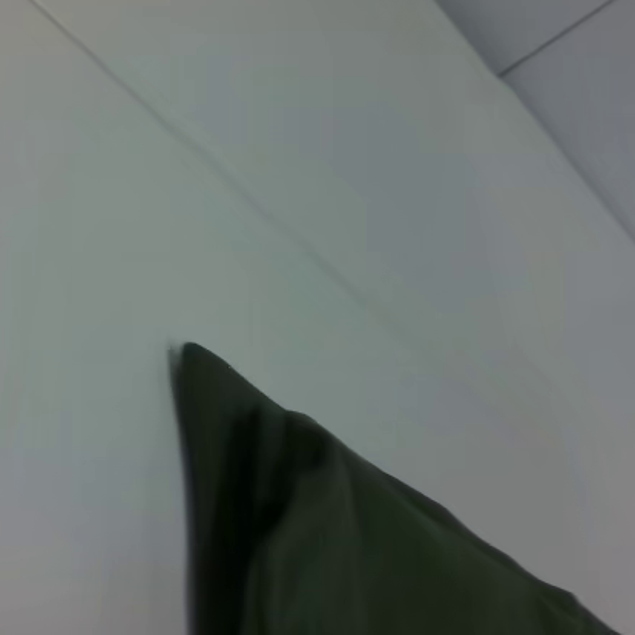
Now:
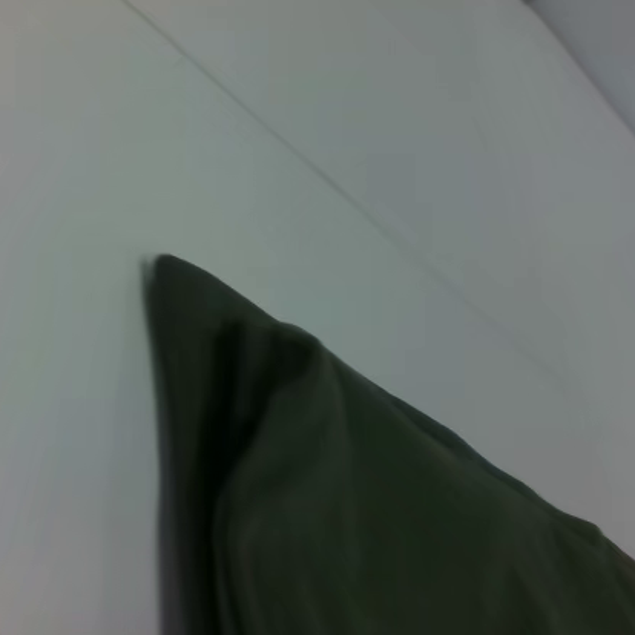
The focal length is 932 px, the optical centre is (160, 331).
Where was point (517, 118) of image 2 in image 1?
[493, 194]
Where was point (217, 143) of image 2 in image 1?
[229, 235]
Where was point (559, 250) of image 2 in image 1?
[532, 321]
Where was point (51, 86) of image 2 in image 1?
[90, 191]
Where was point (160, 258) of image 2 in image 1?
[185, 346]
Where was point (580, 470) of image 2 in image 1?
[553, 534]
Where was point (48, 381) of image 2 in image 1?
[95, 463]
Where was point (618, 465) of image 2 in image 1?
[588, 528]
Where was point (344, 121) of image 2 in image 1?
[338, 207]
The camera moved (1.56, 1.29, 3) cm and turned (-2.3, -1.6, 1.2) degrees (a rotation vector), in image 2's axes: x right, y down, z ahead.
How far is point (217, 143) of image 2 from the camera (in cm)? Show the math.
Match in image 1: (229, 235)
Lens distortion: small
Corrected for the turn = (229, 235) rotated by (2.3, 1.6, -1.2) degrees = (253, 195)
Parallax in y = 195 - 143 = 52 px
Pixels from centre = 195 - 331 = -136 px
Depth = (focal length × move down - pixels from centre × move ahead) / parallax = (932 × 1.29 - (-136) × 3) / 52 = (1202.28 - (-408)) / 52 = 1610.28 / 52 = 31.0 cm
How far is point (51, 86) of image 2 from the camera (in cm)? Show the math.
Match in image 1: (90, 191)
Lens distortion: small
Corrected for the turn = (90, 191) rotated by (2.3, 1.6, -1.2) degrees = (112, 154)
Parallax in y = 154 - 86 = 68 px
Pixels from centre = 154 - 331 = -177 px
Depth = (focal length × move down - pixels from centre × move ahead) / parallax = (932 × 1.29 - (-177) × 3) / 68 = (1202.28 - (-531)) / 68 = 1733.28 / 68 = 25.5 cm
